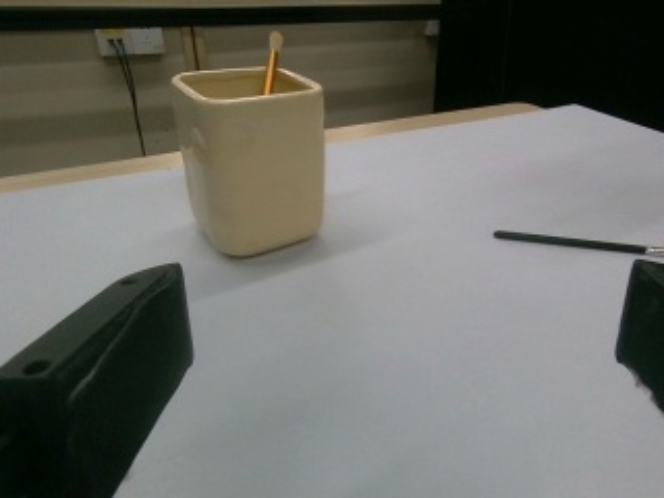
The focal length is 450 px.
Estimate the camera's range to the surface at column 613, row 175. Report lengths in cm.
44.9 cm

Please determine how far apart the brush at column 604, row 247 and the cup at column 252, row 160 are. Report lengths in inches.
10.6 in

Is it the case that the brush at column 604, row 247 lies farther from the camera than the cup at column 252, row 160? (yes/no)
Yes

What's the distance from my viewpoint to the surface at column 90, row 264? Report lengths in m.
0.315 m

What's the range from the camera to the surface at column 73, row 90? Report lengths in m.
1.288 m

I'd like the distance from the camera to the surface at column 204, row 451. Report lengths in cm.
19.8 cm

